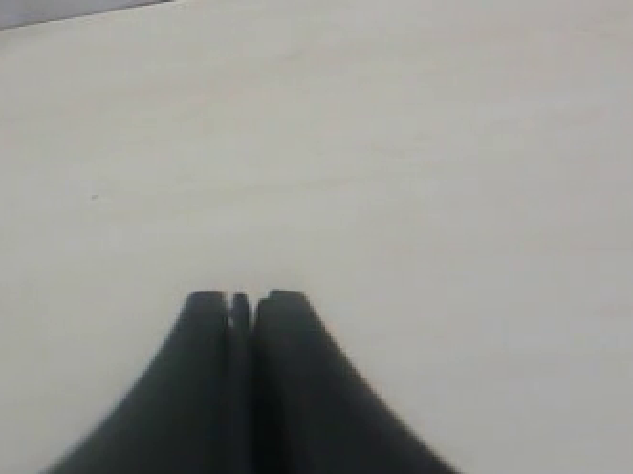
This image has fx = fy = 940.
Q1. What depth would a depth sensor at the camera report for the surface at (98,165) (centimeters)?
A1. I'd estimate 51.2 cm.

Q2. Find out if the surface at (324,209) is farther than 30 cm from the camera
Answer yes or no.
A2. Yes.

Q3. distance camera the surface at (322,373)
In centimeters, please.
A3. About 9.8 cm.

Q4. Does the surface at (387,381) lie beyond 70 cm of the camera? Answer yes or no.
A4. No.

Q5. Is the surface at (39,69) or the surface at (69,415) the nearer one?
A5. the surface at (69,415)

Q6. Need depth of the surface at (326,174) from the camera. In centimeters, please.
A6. Approximately 47.1 cm.

